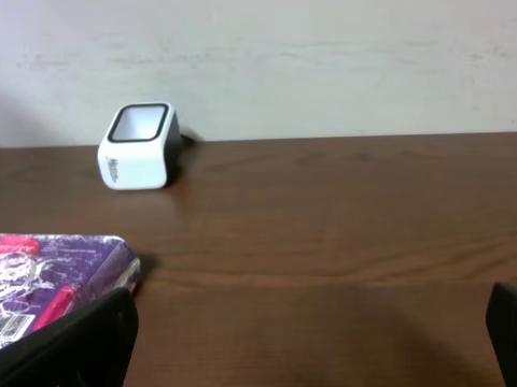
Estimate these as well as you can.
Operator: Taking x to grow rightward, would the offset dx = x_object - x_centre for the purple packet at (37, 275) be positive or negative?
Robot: negative
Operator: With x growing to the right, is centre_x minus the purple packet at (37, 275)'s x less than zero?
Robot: no
